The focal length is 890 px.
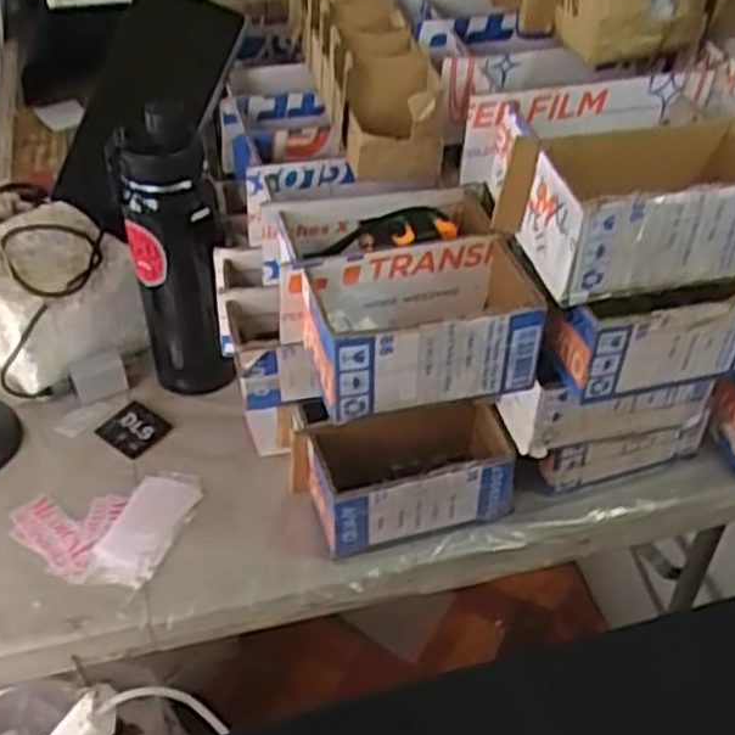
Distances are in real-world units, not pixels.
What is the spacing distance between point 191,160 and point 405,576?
388mm

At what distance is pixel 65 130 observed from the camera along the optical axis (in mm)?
1543

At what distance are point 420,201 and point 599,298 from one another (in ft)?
0.63

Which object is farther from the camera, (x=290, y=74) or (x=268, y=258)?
(x=290, y=74)

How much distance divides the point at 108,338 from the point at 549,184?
51.7 cm

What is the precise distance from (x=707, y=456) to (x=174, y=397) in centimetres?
52.5

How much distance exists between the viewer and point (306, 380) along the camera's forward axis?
0.74m

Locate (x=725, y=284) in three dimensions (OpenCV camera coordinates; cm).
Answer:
(25.5, -5.9, 62.7)

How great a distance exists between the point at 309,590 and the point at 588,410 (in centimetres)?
26.9

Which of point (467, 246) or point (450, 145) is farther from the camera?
point (450, 145)

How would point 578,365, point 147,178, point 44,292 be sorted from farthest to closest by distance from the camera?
point 44,292 > point 147,178 > point 578,365

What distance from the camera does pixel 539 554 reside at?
781 mm

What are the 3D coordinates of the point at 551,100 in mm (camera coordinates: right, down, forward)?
(139, -200, 671)

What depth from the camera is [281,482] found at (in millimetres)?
822

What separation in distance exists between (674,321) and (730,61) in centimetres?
23.3

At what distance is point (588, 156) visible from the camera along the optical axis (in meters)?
0.62

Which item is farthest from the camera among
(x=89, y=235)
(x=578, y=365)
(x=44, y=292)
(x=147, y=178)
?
(x=89, y=235)

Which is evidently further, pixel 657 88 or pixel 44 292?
pixel 44 292

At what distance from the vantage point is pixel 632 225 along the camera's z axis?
568 millimetres

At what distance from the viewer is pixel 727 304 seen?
2.037 feet

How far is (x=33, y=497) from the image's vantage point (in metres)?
0.81

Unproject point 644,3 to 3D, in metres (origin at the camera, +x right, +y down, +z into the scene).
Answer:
(0.207, -0.273, 0.669)

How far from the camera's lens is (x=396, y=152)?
713 mm
